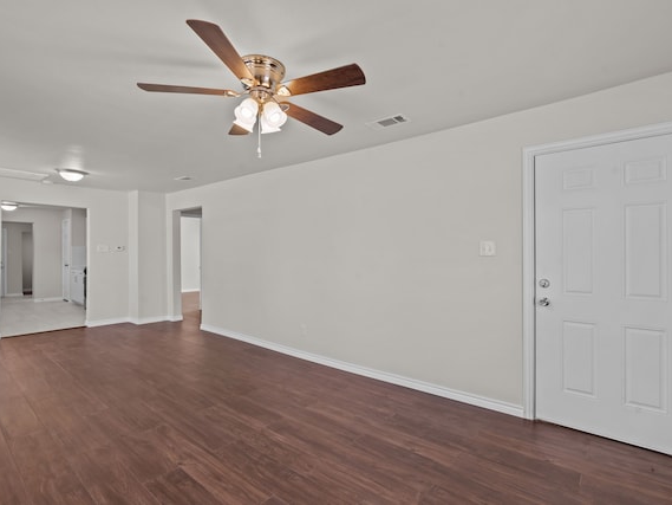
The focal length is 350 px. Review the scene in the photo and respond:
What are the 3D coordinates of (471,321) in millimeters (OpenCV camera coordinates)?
(1200, 605, 3106)

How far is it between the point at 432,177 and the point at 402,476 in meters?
2.44

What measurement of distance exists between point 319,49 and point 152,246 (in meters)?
6.05

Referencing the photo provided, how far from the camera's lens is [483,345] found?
3050mm

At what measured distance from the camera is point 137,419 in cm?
286

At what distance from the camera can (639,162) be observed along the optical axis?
241 centimetres

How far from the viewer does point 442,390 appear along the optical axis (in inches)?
129

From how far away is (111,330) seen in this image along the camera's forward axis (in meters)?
6.03

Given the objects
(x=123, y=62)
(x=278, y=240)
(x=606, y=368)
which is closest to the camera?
(x=123, y=62)

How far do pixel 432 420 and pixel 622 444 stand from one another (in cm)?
129

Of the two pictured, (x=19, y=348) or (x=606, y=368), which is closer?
(x=606, y=368)

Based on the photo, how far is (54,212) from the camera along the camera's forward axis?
31.9ft

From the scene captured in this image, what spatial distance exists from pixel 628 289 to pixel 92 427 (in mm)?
4093

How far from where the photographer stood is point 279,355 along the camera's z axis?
15.2 feet

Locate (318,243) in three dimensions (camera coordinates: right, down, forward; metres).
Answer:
(-0.22, -0.12, 4.32)

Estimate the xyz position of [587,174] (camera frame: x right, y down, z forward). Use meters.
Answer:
(1.87, -0.58, 2.61)

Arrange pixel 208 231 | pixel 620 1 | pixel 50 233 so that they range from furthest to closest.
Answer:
1. pixel 50 233
2. pixel 208 231
3. pixel 620 1

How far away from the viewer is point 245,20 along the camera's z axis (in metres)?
1.73

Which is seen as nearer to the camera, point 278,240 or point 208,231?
point 278,240

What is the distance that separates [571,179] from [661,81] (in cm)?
76

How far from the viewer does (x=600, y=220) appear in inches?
100

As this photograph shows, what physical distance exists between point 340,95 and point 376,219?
151cm

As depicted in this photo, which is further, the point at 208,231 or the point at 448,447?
the point at 208,231
